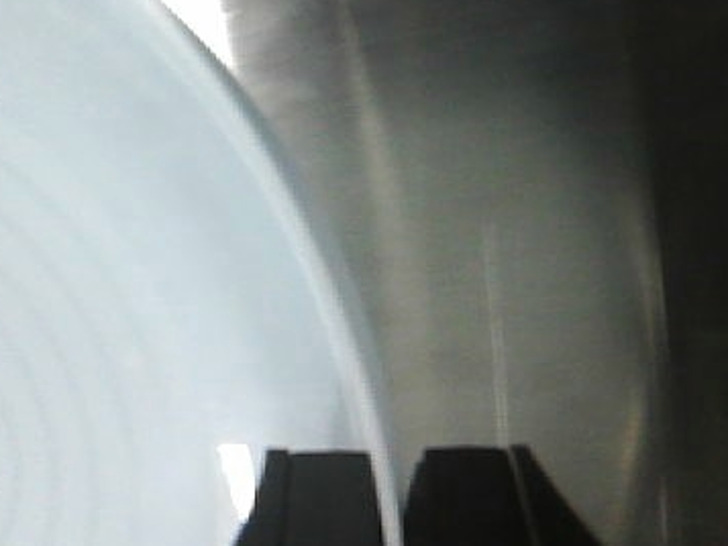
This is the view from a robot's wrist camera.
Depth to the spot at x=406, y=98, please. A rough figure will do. roughly 9 in
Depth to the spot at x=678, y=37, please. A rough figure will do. roughly 9 in
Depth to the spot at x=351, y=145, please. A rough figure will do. roughly 10 in
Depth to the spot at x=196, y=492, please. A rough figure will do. roughly 6 in
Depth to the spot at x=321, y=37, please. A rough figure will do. roughly 10 in
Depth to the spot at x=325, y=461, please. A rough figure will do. roughly 4 in
